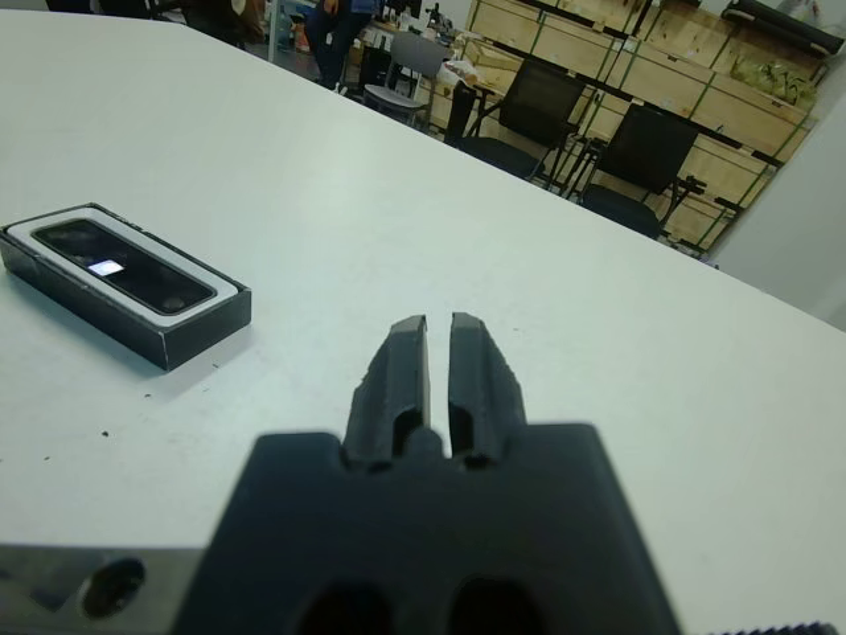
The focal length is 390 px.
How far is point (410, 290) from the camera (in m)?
0.282
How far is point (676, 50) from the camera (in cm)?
315.8
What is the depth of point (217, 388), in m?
0.172
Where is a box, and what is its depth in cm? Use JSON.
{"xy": [177, 336], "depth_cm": 16.5}
